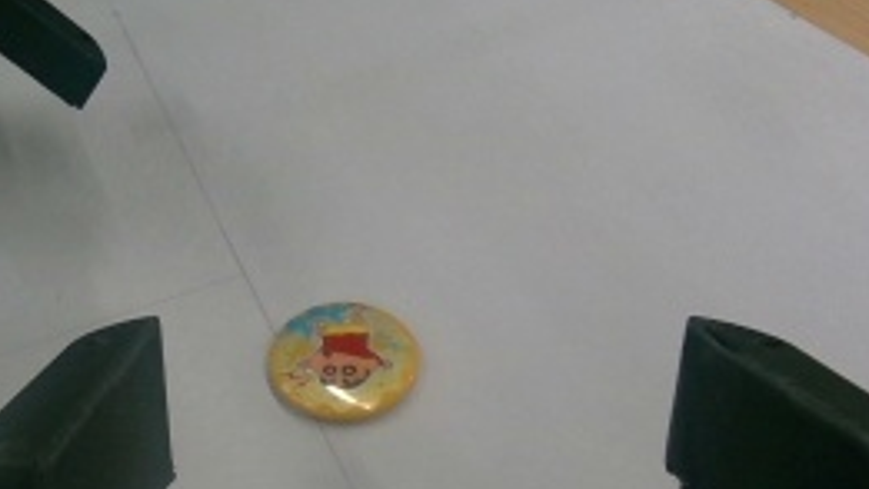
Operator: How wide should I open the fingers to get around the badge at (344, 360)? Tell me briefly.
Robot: About 1.7 inches across.
